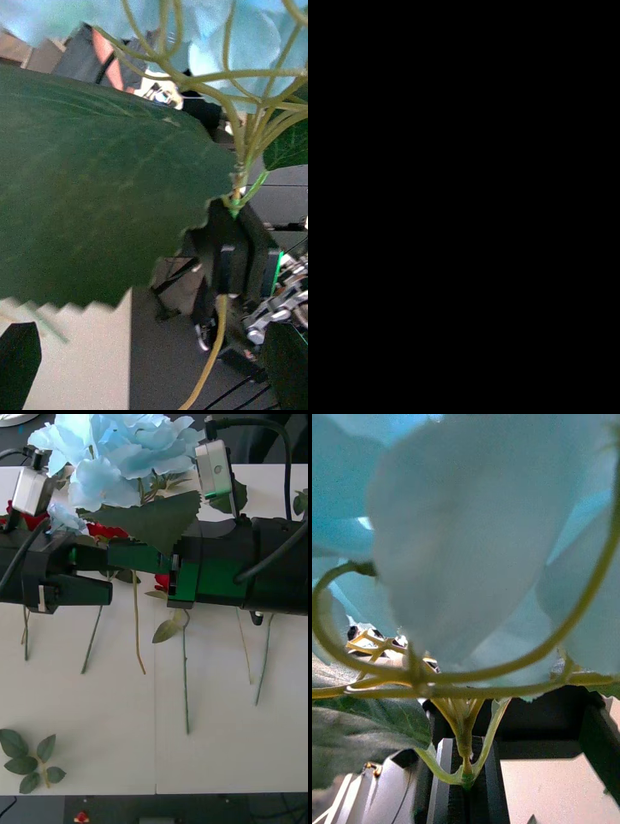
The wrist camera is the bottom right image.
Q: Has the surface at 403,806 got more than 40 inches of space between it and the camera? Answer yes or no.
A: yes
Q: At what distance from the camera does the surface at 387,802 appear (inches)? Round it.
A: Its depth is about 86 inches.
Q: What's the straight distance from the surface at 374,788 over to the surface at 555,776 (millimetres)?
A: It comes to 2746 millimetres.
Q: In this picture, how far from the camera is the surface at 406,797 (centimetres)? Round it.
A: The camera is 204 centimetres from the surface at 406,797.
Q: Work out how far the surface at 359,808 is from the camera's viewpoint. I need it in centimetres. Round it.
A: 242 centimetres from the camera.
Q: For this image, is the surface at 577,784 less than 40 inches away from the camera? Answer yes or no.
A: yes
